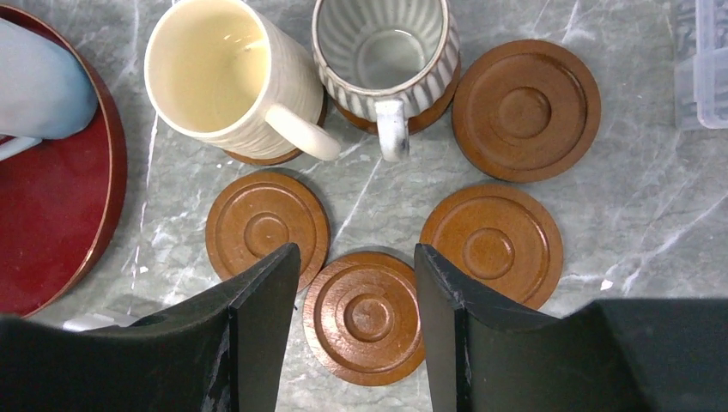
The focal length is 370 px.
Checking: how far is pixel column 412, row 32 from my camera right now? Answer in millimeters. A rough figure will do.
=> 292 mm.
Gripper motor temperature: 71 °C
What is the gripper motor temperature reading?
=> 71 °C
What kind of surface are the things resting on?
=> A grey marble-patterned surface
Checking: how far is pixel column 314, row 333 from my camera right now? Answer in millimeters. A rough figure will do.
=> 310 mm.
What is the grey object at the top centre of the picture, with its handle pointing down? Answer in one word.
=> Mug
In this picture, how far from the camera is the cream cup at column 223, row 73? Answer in millimeters. A rough figure will do.
=> 306 mm.
How far back from the lens is pixel column 467, row 99? Answer in millimeters. A rough figure will do.
=> 291 mm.
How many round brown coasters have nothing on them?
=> There are four empty brown coasters.
